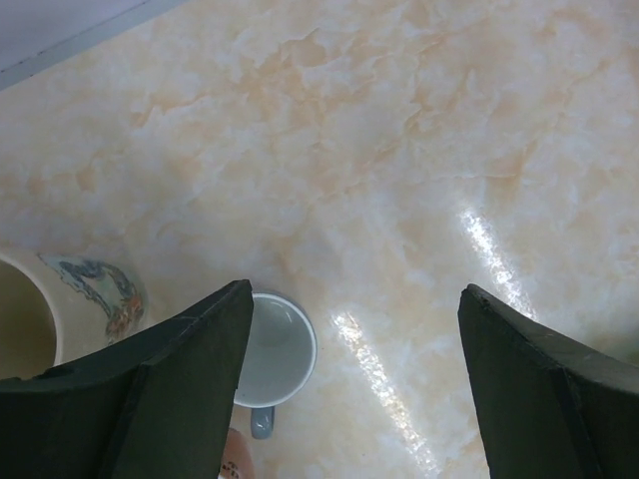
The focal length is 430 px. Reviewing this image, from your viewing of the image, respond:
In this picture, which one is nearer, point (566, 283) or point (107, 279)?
point (107, 279)

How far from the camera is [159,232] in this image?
34.7 cm

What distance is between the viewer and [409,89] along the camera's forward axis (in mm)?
354

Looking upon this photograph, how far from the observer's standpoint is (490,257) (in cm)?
35.1

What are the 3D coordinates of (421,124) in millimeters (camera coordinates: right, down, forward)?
(85, -96, 353)

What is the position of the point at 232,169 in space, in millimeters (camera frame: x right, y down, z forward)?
(-69, -56, 349)

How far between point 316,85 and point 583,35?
0.785 feet

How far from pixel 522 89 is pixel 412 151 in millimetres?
111

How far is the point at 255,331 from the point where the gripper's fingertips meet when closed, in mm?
132

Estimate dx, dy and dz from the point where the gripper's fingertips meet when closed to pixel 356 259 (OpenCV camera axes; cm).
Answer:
(2.0, -0.3, 20.0)

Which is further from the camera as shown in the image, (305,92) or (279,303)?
(305,92)

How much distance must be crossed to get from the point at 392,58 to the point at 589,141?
18.5 cm

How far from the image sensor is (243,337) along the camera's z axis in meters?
0.141

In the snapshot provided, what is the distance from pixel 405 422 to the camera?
346 mm

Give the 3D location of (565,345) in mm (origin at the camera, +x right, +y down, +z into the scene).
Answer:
(53, 23, 89)

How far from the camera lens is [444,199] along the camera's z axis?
1.154 feet

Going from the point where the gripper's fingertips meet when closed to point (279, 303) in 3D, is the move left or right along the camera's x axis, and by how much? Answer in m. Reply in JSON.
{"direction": "left", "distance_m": 0.035}

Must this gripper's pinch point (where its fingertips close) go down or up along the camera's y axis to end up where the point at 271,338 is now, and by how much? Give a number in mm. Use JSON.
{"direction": "down", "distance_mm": 42}

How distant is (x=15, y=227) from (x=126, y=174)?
9.2 cm

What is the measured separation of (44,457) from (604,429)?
0.254 feet

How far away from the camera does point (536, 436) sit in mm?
83

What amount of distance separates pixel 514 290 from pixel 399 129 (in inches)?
6.53

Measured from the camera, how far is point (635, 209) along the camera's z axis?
35.4 centimetres

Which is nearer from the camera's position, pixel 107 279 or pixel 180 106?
pixel 107 279

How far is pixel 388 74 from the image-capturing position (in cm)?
35.4
